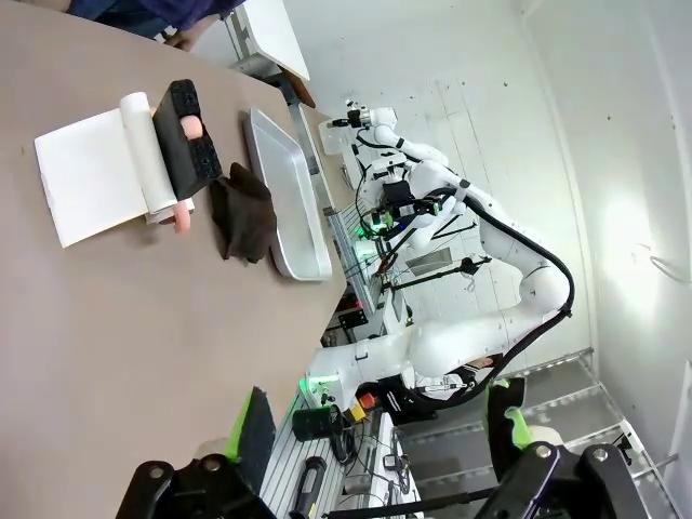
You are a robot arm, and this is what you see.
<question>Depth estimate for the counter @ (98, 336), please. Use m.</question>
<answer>0.290 meters</answer>
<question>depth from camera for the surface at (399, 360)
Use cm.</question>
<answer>98.9 centimeters</answer>
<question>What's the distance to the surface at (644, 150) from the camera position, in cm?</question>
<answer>201.9 centimeters</answer>
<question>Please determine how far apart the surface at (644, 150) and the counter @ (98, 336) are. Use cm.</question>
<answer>294.1 centimeters</answer>
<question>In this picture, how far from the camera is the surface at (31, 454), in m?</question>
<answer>0.186 meters</answer>
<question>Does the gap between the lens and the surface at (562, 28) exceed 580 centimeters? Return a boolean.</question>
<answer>false</answer>
